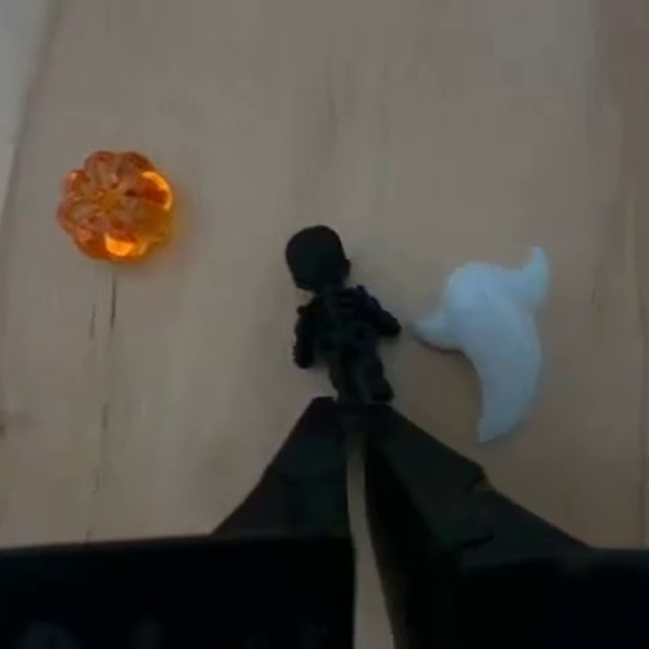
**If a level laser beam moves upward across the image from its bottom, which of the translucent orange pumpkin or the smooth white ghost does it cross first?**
the smooth white ghost

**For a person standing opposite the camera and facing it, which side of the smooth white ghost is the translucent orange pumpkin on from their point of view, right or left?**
right

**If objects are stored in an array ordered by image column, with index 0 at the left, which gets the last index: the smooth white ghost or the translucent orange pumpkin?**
the smooth white ghost

